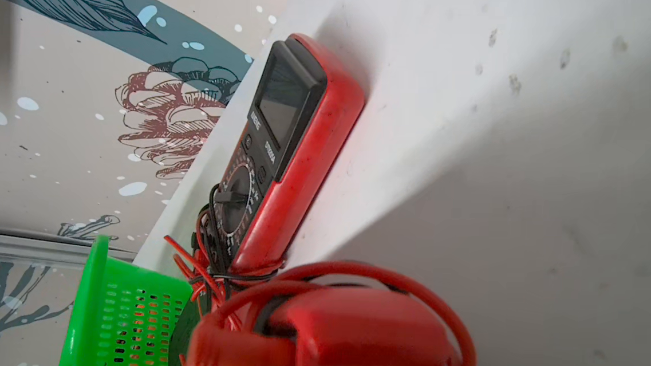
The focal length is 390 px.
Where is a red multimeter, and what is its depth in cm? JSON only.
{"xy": [309, 99], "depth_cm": 20.5}
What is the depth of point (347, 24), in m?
0.253
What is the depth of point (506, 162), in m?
0.139
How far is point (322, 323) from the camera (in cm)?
7.8
